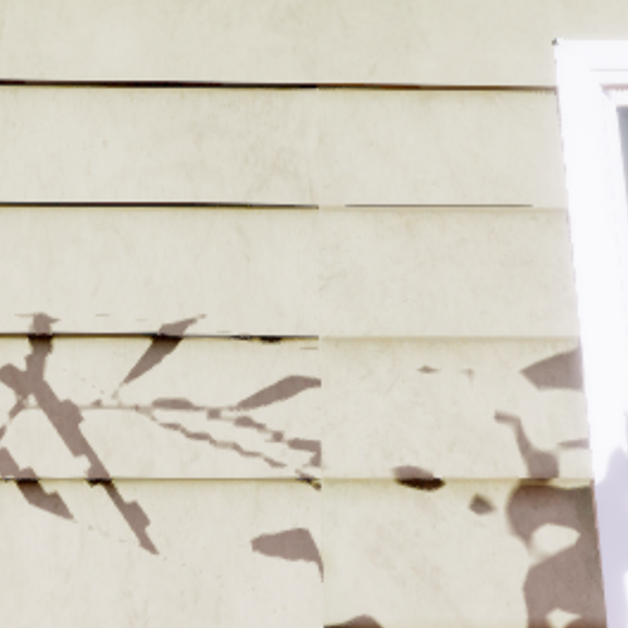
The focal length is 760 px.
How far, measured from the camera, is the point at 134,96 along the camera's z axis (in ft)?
4.86

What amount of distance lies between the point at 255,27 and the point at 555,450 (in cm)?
100

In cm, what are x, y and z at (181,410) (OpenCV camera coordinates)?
(-25, 16, 148)

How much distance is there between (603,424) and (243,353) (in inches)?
26.8

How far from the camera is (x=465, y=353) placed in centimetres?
153

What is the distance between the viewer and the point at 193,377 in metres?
1.48

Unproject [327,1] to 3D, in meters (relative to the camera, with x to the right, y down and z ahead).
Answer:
(0.03, -0.66, 1.51)

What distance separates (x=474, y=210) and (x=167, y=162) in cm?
62

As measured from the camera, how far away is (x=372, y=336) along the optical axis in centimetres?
152

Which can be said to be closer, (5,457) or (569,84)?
(5,457)

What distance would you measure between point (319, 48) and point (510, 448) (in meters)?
0.85

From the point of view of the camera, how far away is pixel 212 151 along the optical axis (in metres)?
1.49

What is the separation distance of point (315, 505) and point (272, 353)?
0.91ft

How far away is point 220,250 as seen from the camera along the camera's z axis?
1.49m

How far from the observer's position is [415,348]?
4.99 feet

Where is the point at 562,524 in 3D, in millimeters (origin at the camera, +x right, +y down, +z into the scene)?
(445, 357, 1537)

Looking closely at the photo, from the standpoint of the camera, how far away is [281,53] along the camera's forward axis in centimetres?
149

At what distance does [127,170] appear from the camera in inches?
57.8

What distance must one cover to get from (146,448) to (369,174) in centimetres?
66
